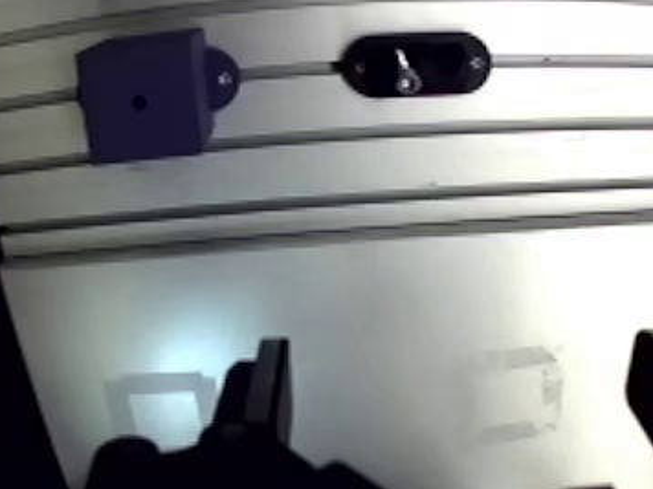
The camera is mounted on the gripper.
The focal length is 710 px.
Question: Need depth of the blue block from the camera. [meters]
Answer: It's 0.415 m away.

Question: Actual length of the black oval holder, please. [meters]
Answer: Somewhere around 0.108 m.

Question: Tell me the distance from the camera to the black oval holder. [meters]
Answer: Approximately 0.467 m.

